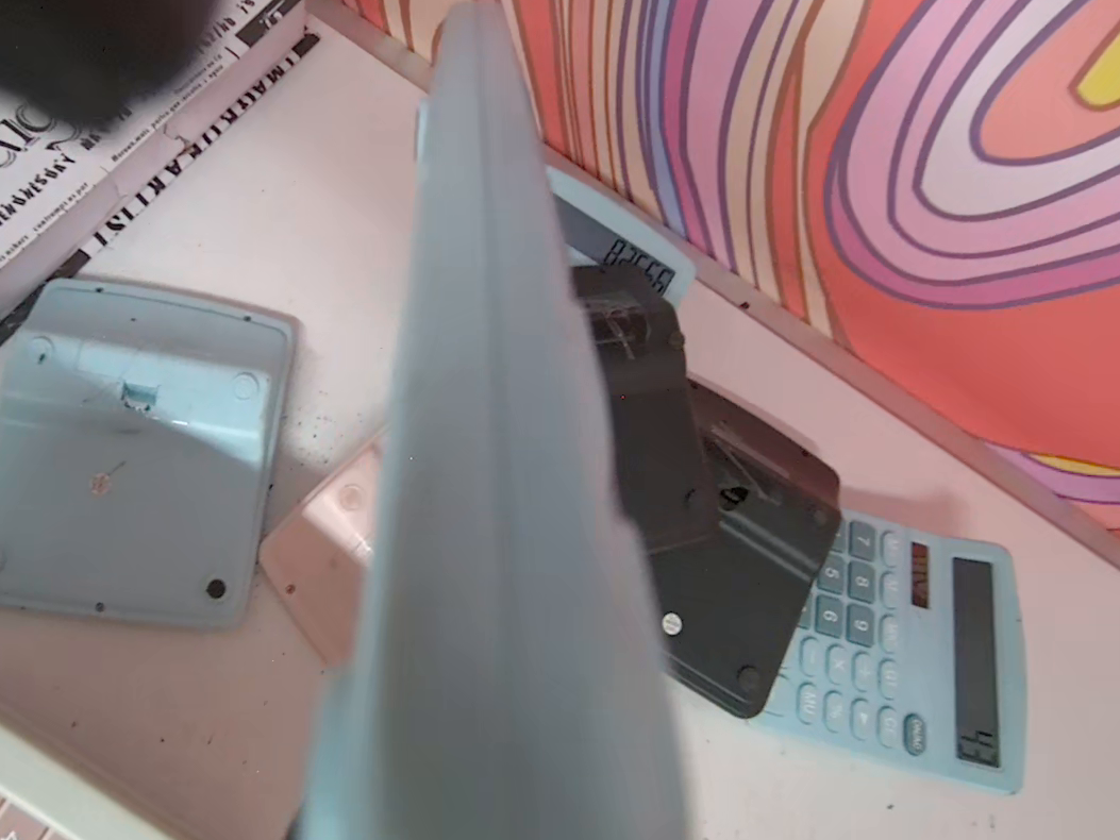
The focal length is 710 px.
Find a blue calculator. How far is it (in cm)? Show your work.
Pixel: (904, 675)
Edge pixels: (886, 763), (940, 537)
Apparent size = sqrt((940 - 886)**2 + (763 - 537)**2) = 232 px
Real size ~ 11.9 cm
Depth = focal length * real size / apparent size = 710 * 11.9 / 232 = 36.4 cm
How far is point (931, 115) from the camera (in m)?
0.353
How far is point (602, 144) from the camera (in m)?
0.460
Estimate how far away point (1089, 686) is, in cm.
42.6
